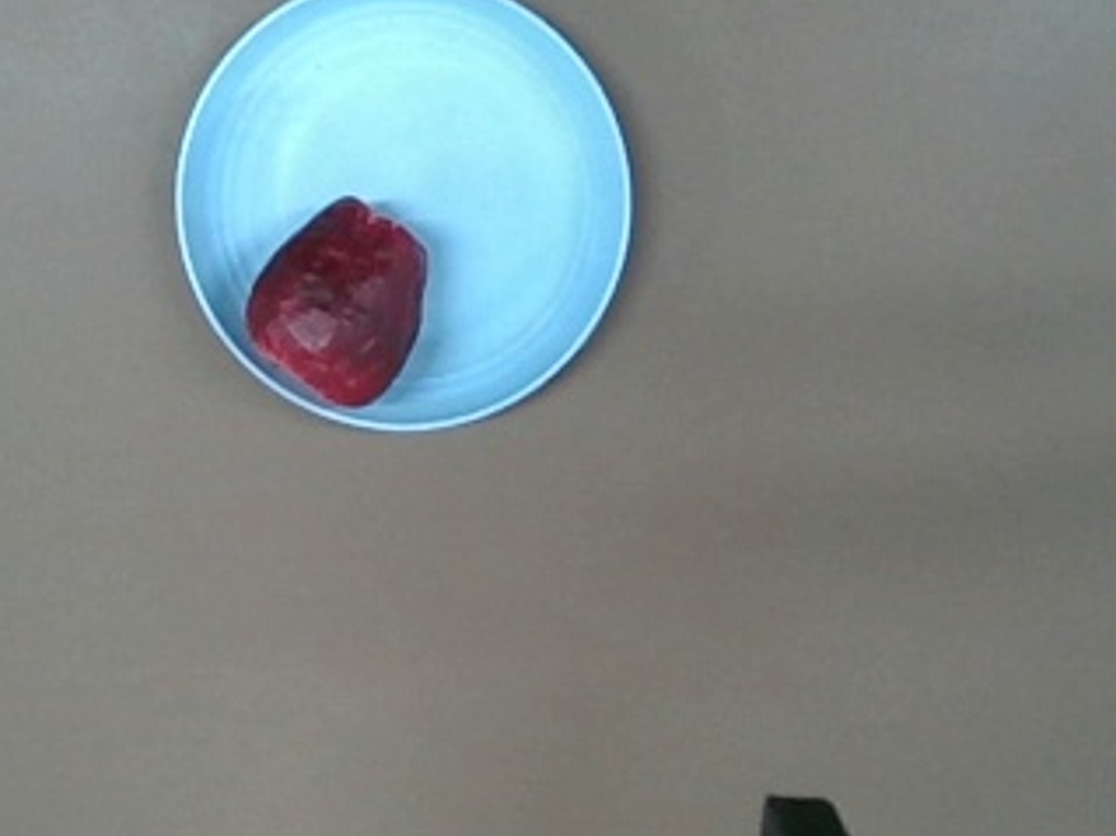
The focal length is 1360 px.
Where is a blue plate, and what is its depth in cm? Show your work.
Location: (491, 106)
Edges: (176, 202), (631, 202)
Size in pixels = 631 − 176 = 455 px
Actual size ≈ 19.9 cm
Distance = focal length × actual size / size in pixels = 1360 × 19.9 / 455 = 59.5 cm
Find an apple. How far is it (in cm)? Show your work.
Location: (344, 302)
Edges: (291, 375), (404, 224)
Size in pixels = √((404 − 291)² + (375 − 224)²) = 189 px
Actual size ≈ 8.0 cm
Distance = focal length × actual size / size in pixels = 1360 × 8.0 / 189 = 57.6 cm
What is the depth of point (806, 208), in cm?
60.5
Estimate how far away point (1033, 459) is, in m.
0.617
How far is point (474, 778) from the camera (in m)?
0.653
